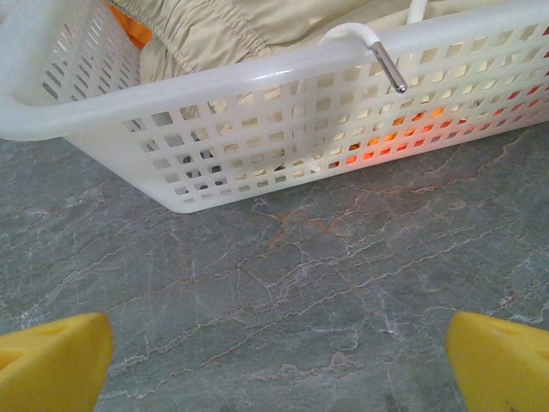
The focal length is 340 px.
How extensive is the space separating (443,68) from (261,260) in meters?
0.126

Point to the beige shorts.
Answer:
(232, 29)

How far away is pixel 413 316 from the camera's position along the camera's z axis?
0.513ft

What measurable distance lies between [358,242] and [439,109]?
0.262ft

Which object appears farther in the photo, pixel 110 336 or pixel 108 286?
pixel 108 286

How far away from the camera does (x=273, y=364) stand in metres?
0.151

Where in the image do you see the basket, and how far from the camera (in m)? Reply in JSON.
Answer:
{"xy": [258, 129], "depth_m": 0.145}

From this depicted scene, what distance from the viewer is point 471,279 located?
164mm

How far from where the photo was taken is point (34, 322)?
0.177 meters

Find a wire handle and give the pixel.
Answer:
[377, 51]

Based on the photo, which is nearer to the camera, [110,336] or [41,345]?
[41,345]

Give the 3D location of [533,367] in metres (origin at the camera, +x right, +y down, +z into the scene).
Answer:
(0.049, 0.032, 0.064)

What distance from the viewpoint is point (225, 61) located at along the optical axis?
20.0 centimetres

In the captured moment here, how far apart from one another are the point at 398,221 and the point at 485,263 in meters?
0.047

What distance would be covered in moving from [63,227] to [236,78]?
0.173 meters

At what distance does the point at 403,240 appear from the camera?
0.594 ft

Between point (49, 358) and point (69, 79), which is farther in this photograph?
point (69, 79)

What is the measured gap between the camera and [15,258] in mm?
204

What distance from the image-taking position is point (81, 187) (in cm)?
23.7

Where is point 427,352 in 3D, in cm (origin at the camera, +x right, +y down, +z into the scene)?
(6.6, 6.5, 14.6)
